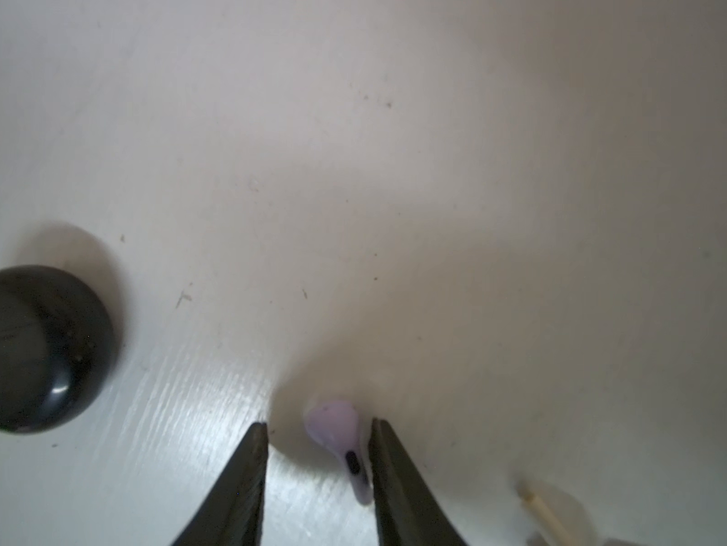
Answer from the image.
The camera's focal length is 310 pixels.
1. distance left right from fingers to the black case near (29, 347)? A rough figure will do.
left by 0.08 m
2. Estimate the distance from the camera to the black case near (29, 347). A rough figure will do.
around 0.09 m
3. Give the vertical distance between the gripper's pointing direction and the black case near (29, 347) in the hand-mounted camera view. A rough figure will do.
up by 0.03 m
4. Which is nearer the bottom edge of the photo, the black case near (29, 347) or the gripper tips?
the gripper tips
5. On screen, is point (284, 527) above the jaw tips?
no
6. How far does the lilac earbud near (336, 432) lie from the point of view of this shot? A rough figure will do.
around 0.09 m
